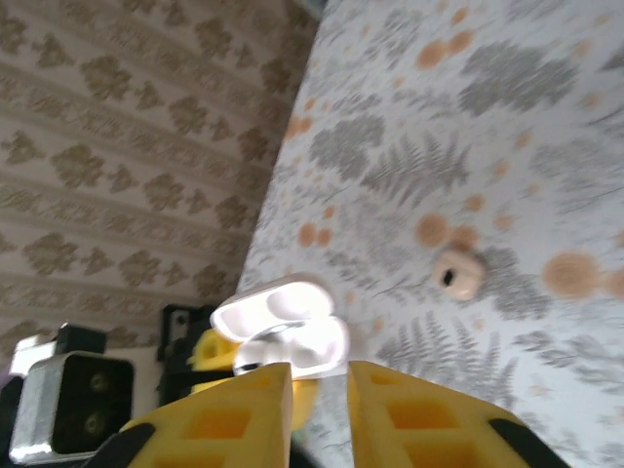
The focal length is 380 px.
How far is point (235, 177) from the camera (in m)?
0.75
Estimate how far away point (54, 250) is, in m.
0.58
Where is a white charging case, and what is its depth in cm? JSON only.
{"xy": [315, 346], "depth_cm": 15.8}
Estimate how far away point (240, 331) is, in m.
0.17
